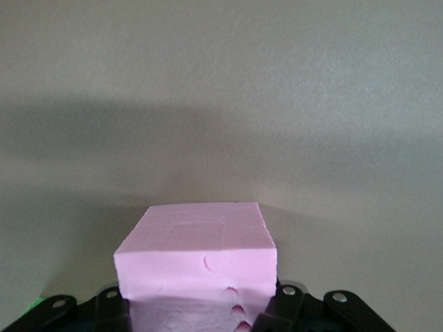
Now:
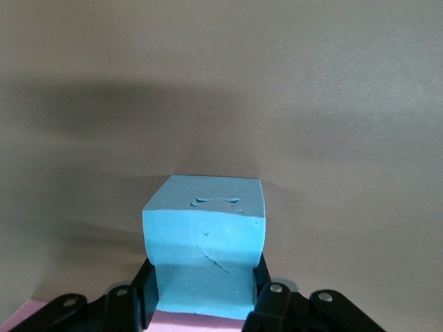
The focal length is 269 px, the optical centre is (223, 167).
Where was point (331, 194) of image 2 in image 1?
[332, 128]
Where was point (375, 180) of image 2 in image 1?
[383, 110]
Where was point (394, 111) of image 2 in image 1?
[405, 20]
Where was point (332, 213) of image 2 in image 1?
[333, 152]
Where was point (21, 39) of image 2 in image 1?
out of view
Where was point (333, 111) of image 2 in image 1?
[332, 21]
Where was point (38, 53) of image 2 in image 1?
out of view
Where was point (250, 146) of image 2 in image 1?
[233, 66]
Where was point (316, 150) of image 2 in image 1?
[313, 70]
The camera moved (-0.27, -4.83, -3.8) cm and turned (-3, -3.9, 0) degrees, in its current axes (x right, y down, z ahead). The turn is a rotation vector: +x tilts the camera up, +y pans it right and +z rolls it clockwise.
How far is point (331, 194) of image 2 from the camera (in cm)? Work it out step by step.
Same point in image 1: (332, 128)
Lens distortion: small
Corrected for the turn = (332, 128) rotated by (3, 3.9, 0) degrees = (355, 112)
Parallax in y = 112 - 194 = -82 px
Pixels from centre = 112 - 167 = -55 px
Depth = (focal length × move down - pixels from centre × move ahead) / parallax = (269 × (-4.83) - (-55) × (-3.8)) / (-82) = (-1299.27 - 209) / (-82) = -1508.27 / (-82) = 18.4 cm
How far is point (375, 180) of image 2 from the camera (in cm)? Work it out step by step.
Same point in image 1: (383, 110)
Lens distortion: small
Corrected for the turn = (383, 110) rotated by (3, 3.9, 0) degrees = (411, 92)
Parallax in y = 92 - 180 = -88 px
Pixels from centre = 92 - 167 = -75 px
Depth = (focal length × move down - pixels from centre × move ahead) / parallax = (269 × (-4.83) - (-75) × (-3.8)) / (-88) = (-1299.27 - 285) / (-88) = -1584.27 / (-88) = 18.0 cm
